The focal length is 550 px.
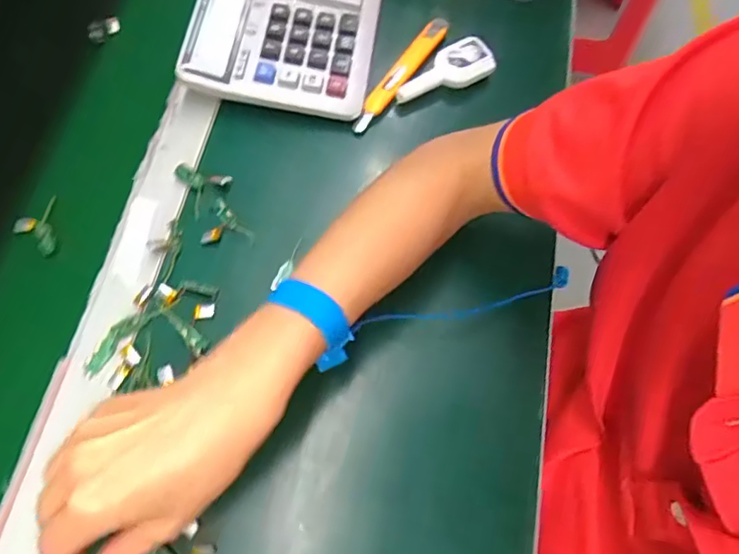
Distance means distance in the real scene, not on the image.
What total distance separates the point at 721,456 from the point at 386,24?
1.520ft

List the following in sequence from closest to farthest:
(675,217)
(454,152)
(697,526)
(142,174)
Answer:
(697,526), (675,217), (454,152), (142,174)

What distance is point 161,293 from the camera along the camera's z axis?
0.402m

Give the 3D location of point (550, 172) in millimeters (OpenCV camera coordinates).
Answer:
(97, -57, 302)

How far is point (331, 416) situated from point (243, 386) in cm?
12.7

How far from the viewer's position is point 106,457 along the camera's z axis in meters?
0.246

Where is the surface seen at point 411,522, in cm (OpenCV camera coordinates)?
(2.8, 17.1, 38.4)

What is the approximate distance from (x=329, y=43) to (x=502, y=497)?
0.390 meters

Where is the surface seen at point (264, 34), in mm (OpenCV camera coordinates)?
(-90, -205, 455)

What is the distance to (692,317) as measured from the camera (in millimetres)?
284

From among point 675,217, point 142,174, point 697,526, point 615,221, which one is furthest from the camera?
point 142,174

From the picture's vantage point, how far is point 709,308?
0.898ft

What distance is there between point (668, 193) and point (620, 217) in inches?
1.25

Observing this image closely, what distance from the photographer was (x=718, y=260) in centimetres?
26.5

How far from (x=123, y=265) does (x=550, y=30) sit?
17.55 inches

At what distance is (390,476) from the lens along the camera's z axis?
0.390 m

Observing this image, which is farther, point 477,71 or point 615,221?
point 477,71

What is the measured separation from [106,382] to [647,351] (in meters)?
0.353

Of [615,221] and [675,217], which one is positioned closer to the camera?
[675,217]

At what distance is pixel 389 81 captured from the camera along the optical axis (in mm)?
478

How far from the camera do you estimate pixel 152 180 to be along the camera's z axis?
441 mm

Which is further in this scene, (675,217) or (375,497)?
(375,497)

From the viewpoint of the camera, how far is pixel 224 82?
44.7 centimetres
